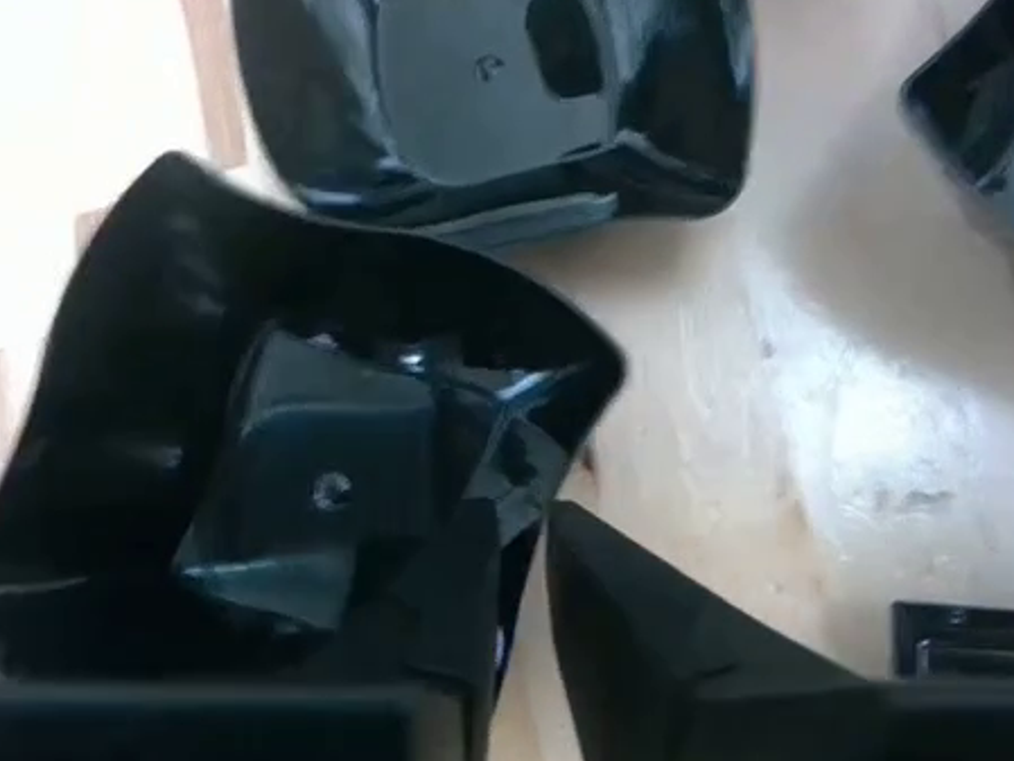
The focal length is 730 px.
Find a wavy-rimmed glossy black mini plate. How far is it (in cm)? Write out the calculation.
Location: (484, 118)
Endpoints: (256, 120), (750, 120)
Span in the image = 750 - 256 = 494 px
Actual span ≈ 9.9 cm
Distance = focal length * actual span / span in the image = 730 * 9.9 / 494 = 14.6 cm
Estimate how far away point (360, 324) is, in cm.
14.8
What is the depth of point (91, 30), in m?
0.18
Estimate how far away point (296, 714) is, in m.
0.04
